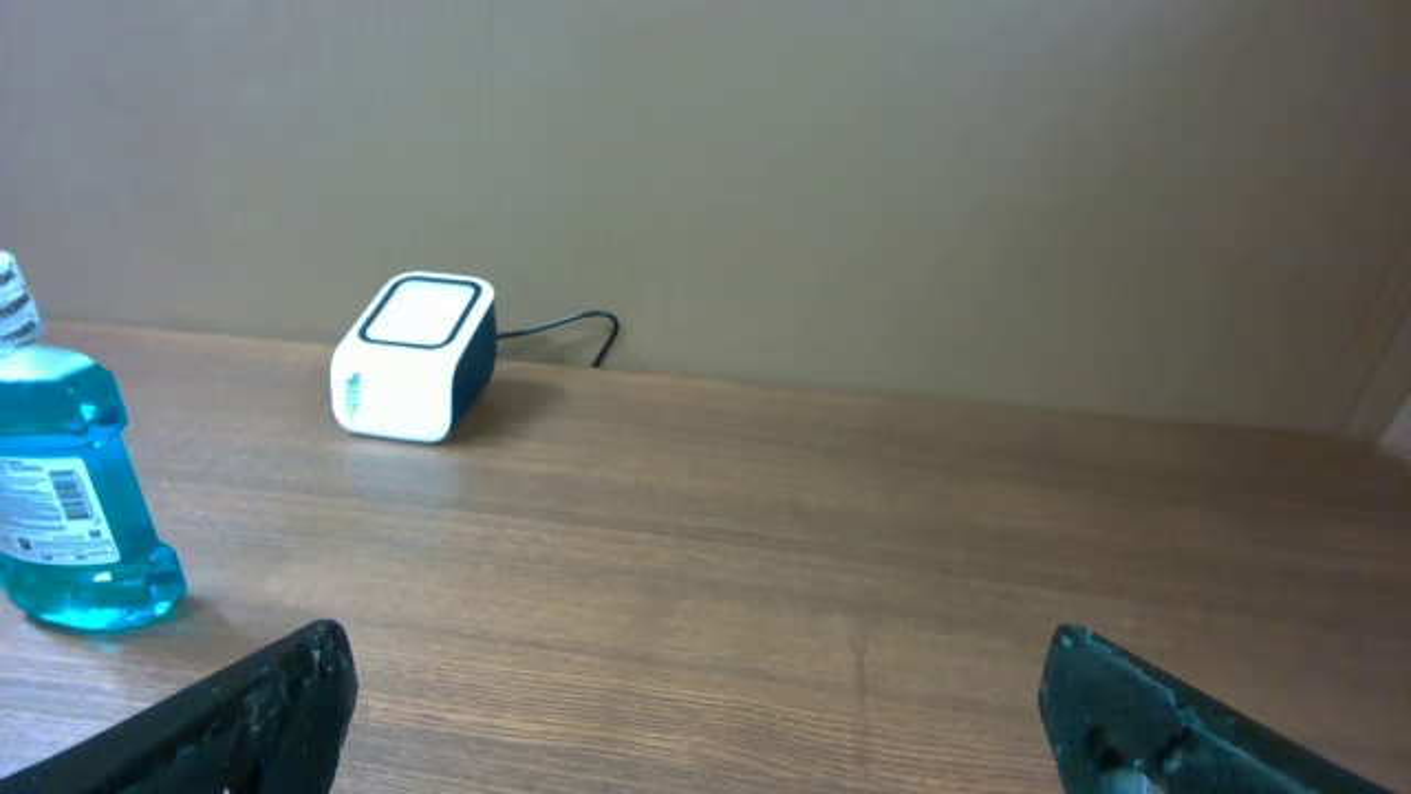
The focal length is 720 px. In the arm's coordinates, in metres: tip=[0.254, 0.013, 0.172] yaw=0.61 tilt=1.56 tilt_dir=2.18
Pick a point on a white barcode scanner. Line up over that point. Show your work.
White barcode scanner: pixel (413, 356)
Where the gripper would land: below the image
Gap right in the image: about -0.190 m
Gap up in the image: about 0.386 m
Image right, in the arm's axes = (cos(yaw), sin(yaw)) = (cos(0.61), sin(0.61)) = (0.820, 0.573)
Image up, in the arm's axes = (-sin(yaw), cos(yaw)) = (-0.573, 0.820)
Move = gap right * image right + gap up * image up = -0.190 * (0.820, 0.573) + 0.386 * (-0.573, 0.820) = (-0.377, 0.208) m
Target = tip + move = (0.254, 0.013) + (-0.377, 0.208) = (-0.123, 0.221) m
Distance to move = sqrt((-0.377)^2 + 0.208^2) = 0.431 m
Lined up before the move (within 0.02 m)? 0.431 >= 0.02, so no
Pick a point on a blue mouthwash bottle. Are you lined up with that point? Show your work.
Blue mouthwash bottle: pixel (91, 572)
Where the gripper would land: below the image
Gap right in the image: about -0.265 m
Gap up in the image: about 0.183 m
Image right, in the arm's axes = (cos(yaw), sin(yaw)) = (cos(0.61), sin(0.61)) = (0.820, 0.573)
Image up, in the arm's axes = (-sin(yaw), cos(yaw)) = (-0.573, 0.820)
Move = gap right * image right + gap up * image up = -0.265 * (0.820, 0.573) + 0.183 * (-0.573, 0.820) = (-0.322, -0.002) m
Target = tip + move = (0.254, 0.013) + (-0.322, -0.002) = (-0.068, 0.011) m
Distance to move = sqrt((-0.322)^2 + (-0.002)^2) = 0.322 m
Lined up (within 0.02 m)? 0.322 >= 0.02, so no
